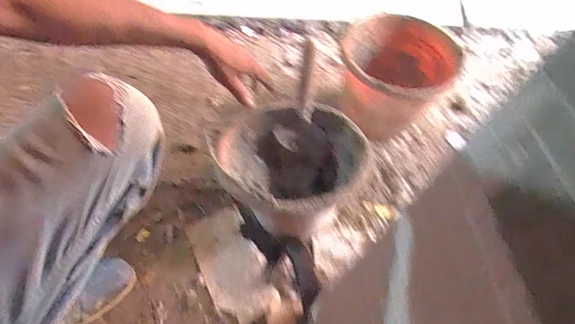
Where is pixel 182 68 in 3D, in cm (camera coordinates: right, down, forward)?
(-29.9, -26.5, 103.4)

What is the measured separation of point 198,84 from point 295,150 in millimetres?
453

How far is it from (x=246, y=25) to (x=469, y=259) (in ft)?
3.65

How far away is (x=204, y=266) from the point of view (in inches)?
24.94

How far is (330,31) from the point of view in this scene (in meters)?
1.11

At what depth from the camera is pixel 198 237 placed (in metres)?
0.67

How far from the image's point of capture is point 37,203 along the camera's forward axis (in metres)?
0.37

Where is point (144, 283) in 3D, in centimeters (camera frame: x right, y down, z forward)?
(-24.3, 20.6, 61.9)

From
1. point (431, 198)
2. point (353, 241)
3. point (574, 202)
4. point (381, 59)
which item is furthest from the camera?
point (381, 59)

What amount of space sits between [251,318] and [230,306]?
0.140 ft

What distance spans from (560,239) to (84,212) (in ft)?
1.34

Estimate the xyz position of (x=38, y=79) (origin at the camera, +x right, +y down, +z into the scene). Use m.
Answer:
(-0.718, -0.238, 1.049)

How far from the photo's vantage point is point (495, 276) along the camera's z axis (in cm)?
23.5

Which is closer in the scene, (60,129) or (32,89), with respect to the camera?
(60,129)

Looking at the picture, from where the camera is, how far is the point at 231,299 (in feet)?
1.96

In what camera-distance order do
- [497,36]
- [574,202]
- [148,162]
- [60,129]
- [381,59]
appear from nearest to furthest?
1. [574,202]
2. [60,129]
3. [148,162]
4. [381,59]
5. [497,36]

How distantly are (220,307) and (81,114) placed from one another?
1.220 ft

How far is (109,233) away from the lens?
448mm

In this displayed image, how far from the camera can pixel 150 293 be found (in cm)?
61.0

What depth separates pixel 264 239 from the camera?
0.69m

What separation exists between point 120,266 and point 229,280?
7.42 inches

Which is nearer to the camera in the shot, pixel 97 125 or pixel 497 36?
pixel 97 125

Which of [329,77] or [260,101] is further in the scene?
[329,77]
